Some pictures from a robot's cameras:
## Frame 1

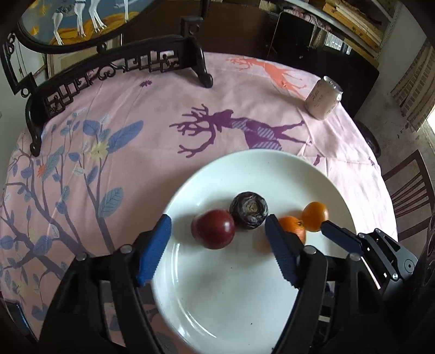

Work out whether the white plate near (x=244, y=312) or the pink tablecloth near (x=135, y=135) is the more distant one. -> pink tablecloth
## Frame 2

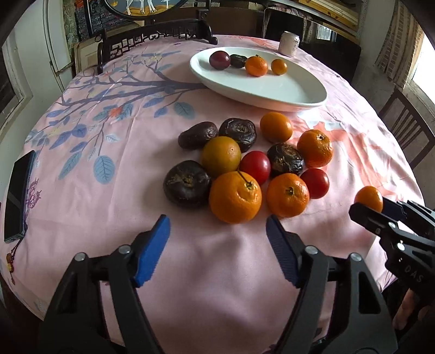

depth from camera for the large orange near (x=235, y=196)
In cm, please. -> 11.1
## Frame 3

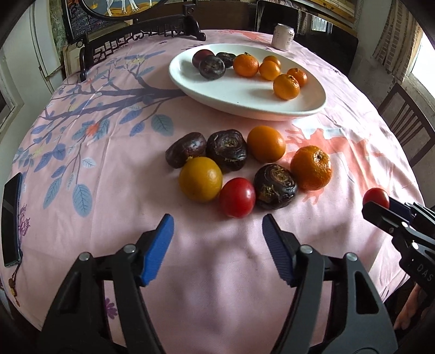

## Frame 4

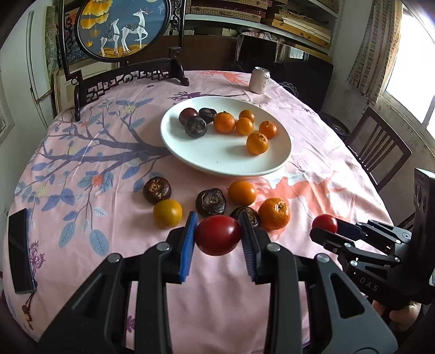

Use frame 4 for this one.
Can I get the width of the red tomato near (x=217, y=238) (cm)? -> 3.2
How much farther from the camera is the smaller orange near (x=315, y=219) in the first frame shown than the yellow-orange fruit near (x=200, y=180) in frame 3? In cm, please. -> 4.1
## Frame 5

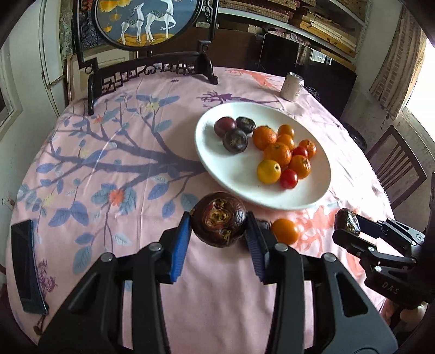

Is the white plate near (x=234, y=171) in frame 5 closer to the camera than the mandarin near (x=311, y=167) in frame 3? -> no
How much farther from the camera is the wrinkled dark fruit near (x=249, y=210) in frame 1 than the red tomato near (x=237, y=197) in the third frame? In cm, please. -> 4.0
